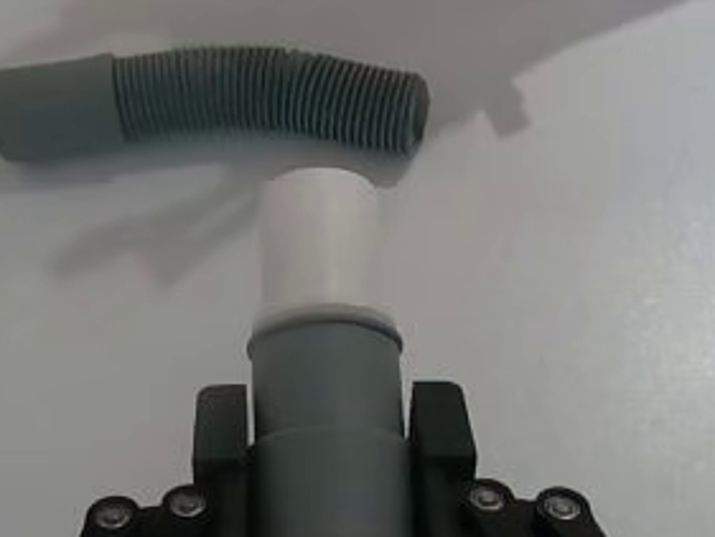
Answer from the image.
[INFO] 3D distance between point 11,411 and point 522,484: 0.13 m
[INFO] point 265,441 camera distance: 0.16 m
[INFO] point 220,184 distance from lens: 0.28 m
